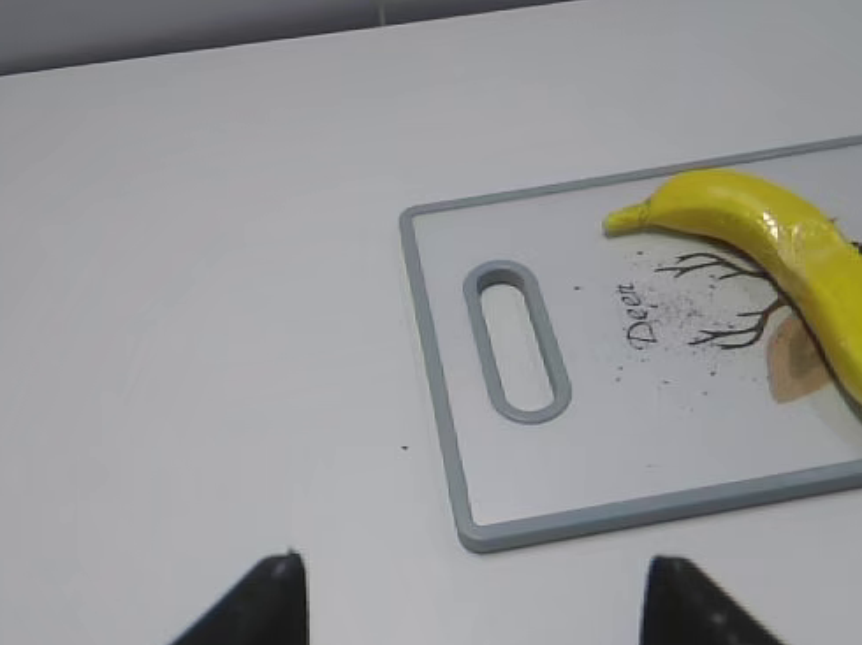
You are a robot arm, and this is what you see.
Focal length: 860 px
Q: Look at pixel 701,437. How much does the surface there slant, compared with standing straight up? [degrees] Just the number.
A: 90
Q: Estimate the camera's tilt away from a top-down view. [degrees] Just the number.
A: 43
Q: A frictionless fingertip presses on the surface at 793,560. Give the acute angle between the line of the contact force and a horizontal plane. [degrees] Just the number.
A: 90
